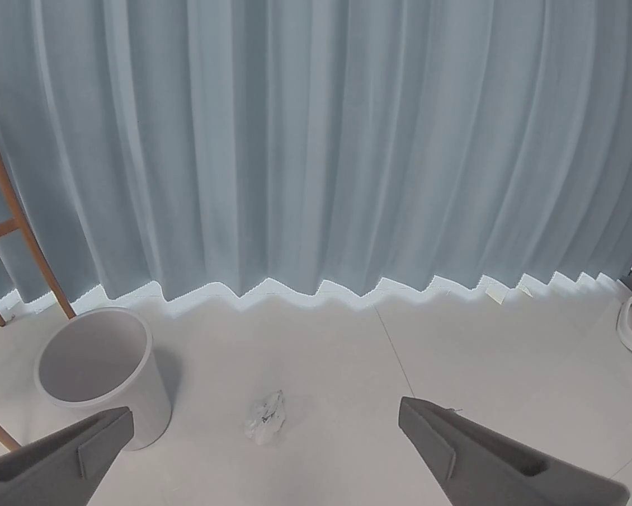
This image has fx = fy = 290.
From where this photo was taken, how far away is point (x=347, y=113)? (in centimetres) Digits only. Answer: 68.3
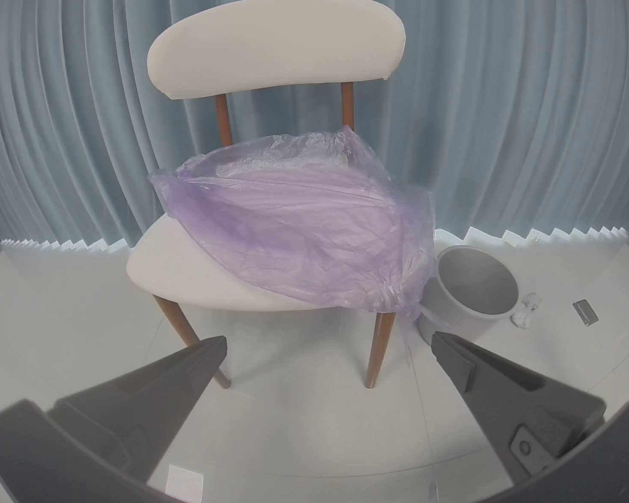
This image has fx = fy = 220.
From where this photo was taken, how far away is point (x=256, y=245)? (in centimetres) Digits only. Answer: 22.2
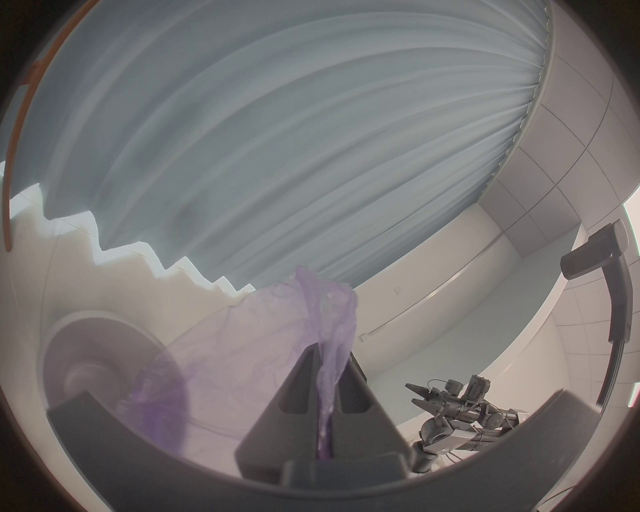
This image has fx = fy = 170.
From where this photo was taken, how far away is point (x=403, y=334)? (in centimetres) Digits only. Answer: 186.5
